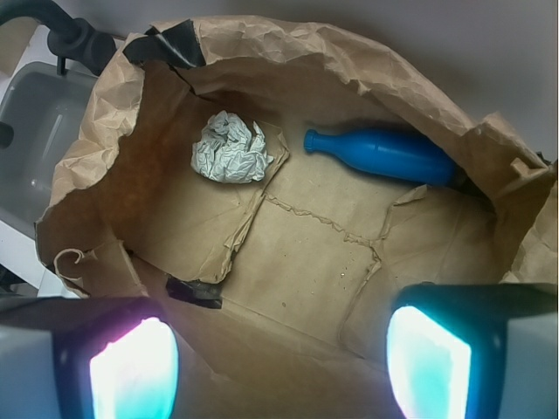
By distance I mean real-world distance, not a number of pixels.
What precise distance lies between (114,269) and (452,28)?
24.0cm

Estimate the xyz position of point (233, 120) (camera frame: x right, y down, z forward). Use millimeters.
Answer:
(-24, -69, 210)

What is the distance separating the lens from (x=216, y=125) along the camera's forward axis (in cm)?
21.4

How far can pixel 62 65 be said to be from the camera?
29.2 centimetres

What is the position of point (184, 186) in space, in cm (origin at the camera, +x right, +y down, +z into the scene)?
(-7.2, -2.4, 25.5)

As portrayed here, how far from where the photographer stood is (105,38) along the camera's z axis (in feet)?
0.894

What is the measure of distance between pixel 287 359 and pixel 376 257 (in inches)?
4.24

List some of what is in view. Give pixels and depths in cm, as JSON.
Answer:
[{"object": "bottle", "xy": [384, 156], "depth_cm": 21.0}]

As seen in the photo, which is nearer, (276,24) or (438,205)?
(276,24)

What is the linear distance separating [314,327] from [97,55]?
327 millimetres

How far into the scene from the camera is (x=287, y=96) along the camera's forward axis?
23.4 cm

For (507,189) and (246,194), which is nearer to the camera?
(507,189)

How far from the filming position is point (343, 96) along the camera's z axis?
21.3 cm

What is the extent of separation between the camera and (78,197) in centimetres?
13.9

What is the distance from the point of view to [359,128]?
0.222m

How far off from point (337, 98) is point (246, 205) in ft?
0.365

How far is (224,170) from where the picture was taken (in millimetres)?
217

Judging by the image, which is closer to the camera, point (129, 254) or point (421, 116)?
point (421, 116)
